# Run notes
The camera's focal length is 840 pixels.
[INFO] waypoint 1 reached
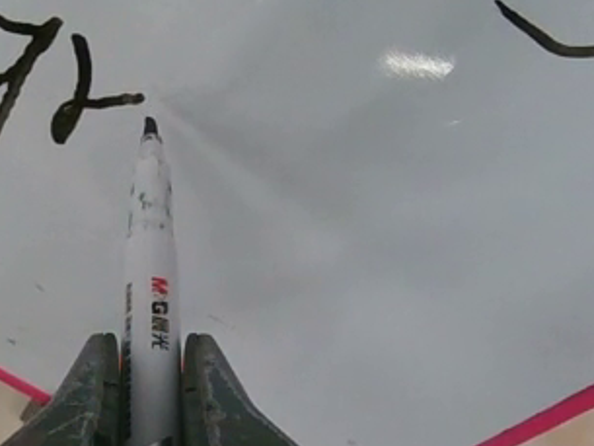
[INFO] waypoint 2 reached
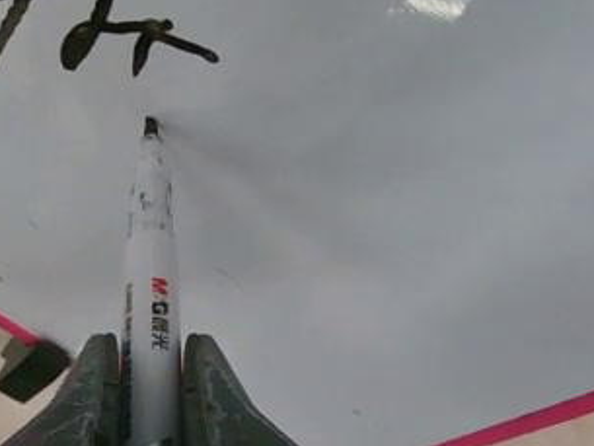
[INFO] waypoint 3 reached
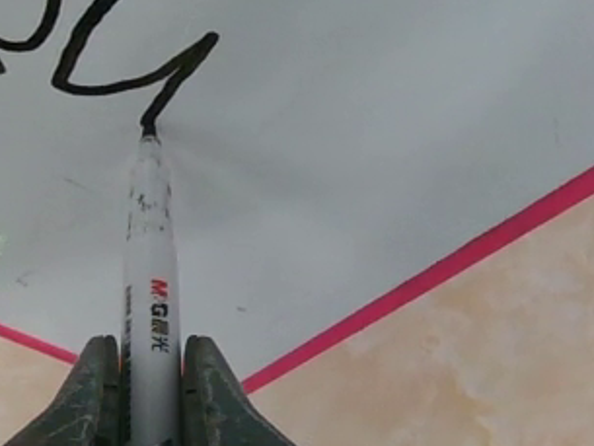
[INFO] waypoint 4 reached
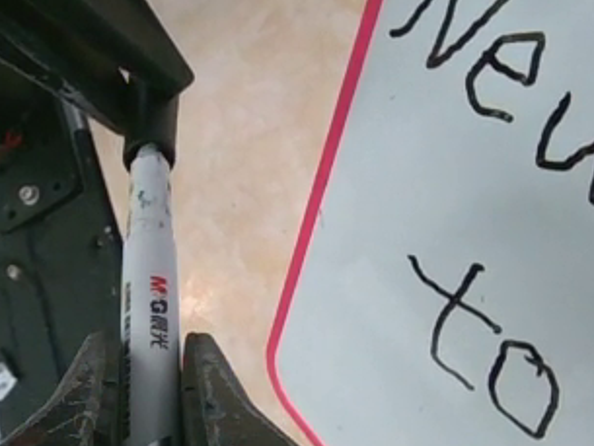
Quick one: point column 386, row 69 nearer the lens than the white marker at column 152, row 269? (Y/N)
N
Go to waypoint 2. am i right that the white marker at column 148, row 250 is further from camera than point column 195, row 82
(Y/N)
N
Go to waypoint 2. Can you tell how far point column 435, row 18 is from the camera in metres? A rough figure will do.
It's about 0.15 m away.
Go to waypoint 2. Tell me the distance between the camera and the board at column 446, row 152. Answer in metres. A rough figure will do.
Looks like 0.17 m.
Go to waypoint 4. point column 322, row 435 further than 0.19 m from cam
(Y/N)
Y
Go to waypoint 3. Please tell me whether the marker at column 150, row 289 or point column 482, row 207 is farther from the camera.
point column 482, row 207
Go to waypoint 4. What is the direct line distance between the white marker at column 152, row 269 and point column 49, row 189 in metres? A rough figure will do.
That's roughly 0.43 m.
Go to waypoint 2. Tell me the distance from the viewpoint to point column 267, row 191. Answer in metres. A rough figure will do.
Close to 0.19 m.
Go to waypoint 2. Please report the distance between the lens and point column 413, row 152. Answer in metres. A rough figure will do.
That's 0.17 m.
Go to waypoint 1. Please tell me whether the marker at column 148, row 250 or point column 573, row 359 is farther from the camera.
Point column 573, row 359 is further.
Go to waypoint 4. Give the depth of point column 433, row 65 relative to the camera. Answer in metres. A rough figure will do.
0.28 m, roughly.
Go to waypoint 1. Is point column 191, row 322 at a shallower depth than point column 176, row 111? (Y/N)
N
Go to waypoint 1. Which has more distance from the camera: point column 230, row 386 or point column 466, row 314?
Point column 466, row 314 is farther.
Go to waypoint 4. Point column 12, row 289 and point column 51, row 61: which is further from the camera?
Point column 12, row 289, I'd say.
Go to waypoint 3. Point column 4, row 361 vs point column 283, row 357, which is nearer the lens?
Point column 283, row 357 is nearer the lens.
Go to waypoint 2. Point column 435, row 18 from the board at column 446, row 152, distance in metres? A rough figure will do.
~0.03 m
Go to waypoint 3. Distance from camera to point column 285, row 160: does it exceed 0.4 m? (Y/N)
N
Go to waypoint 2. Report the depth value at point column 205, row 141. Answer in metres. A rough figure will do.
Depth: 0.18 m.
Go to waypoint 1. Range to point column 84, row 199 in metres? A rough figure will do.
That's 0.21 m.
